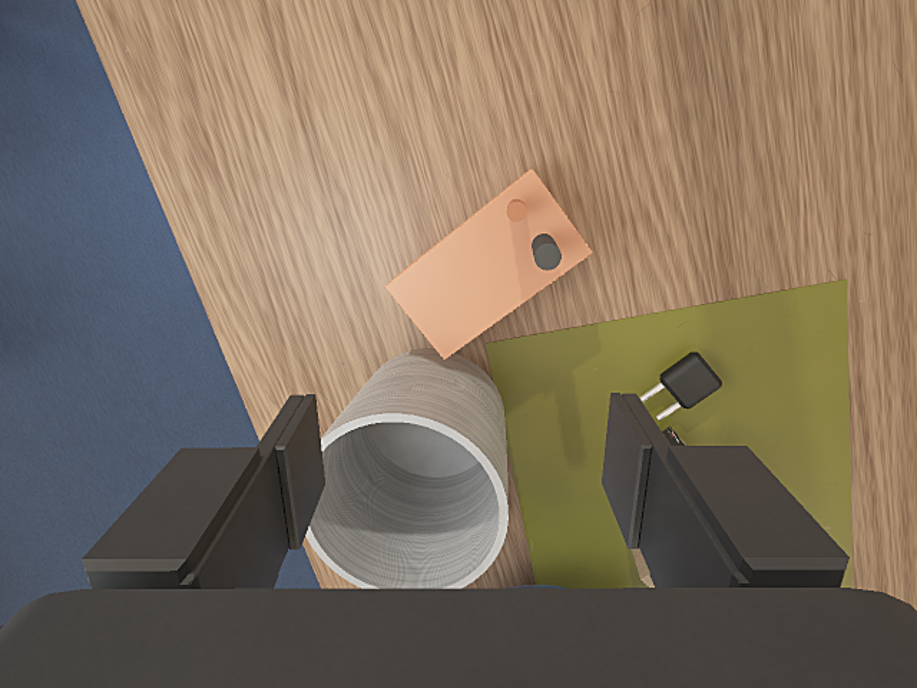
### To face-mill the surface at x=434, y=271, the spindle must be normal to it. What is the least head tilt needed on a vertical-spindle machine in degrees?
0

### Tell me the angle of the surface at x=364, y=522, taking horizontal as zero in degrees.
88

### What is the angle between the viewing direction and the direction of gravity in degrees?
18

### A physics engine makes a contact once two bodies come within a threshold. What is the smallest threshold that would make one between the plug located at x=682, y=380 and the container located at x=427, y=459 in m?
0.097

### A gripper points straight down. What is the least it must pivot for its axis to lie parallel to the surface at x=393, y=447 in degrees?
90

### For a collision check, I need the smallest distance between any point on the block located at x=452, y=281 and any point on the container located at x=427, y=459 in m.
0.007

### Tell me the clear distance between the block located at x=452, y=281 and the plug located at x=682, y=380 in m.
0.106

